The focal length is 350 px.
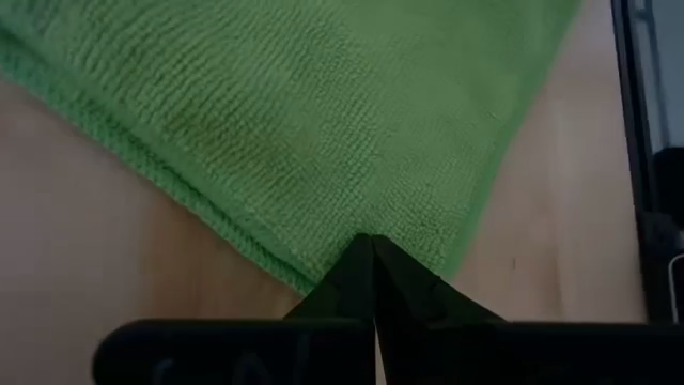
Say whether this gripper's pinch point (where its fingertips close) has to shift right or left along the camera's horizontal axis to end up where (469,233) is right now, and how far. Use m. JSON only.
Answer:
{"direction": "right", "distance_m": 0.035}

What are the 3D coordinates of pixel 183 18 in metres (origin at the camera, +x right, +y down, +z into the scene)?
(-0.043, -0.047, 0.091)

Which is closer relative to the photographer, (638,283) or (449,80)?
(449,80)

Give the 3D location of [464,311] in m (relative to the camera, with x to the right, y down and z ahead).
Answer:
(0.021, 0.021, 0.061)

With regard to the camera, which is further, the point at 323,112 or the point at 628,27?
the point at 628,27

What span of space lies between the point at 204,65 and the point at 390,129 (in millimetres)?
59

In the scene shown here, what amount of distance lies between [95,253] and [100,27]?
5.4 centimetres

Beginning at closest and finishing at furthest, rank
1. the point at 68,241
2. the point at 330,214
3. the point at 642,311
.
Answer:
the point at 68,241 → the point at 330,214 → the point at 642,311

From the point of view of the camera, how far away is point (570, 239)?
0.472ft

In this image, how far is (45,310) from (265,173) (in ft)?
0.195

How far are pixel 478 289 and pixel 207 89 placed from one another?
109 millimetres

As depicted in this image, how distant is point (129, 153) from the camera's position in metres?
0.085

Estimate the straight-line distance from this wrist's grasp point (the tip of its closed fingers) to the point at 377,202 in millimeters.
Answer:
17

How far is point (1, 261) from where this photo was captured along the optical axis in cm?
7.6

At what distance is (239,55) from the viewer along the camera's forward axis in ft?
0.316

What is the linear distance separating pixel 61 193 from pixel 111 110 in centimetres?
2.3

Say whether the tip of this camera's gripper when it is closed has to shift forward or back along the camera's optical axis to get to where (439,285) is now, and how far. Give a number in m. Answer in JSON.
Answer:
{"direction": "back", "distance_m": 0.037}

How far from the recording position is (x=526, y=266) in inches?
5.23

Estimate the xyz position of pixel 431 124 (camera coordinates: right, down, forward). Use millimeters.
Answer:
(31, -25, 122)

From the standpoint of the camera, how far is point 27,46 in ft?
0.255

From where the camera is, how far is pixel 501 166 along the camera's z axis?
0.134 m

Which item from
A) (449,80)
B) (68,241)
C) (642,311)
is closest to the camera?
(68,241)

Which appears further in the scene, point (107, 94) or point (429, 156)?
point (429, 156)

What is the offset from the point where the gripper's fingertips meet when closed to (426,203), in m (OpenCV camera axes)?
(0.018, -0.017, 0.009)

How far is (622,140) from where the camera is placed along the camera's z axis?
0.165 metres

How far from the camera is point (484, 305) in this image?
0.406 feet

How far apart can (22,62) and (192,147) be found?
40mm
